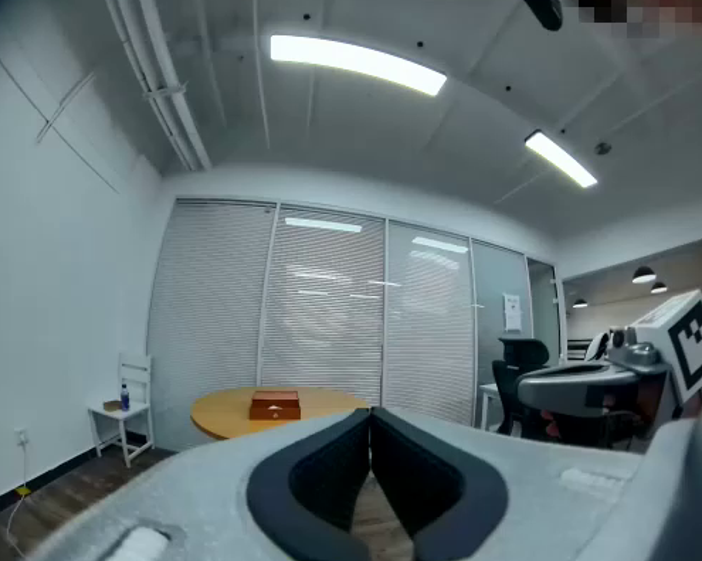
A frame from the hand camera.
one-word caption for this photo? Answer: Office
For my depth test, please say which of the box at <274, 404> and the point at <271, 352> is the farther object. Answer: My answer is the point at <271, 352>.
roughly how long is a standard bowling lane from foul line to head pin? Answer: It's 60 feet, or about 18.3 metres.
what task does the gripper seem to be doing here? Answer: No clear task is visible; the empty gripper is just facing a round table with a brown box on it.
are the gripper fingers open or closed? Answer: The gripper is closed, with its fingertips together.
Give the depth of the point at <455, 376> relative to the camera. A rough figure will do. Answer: It's 6ft away.
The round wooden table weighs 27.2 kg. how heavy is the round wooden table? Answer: 27.2 kg
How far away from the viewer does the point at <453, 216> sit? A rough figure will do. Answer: Maybe 8ft.
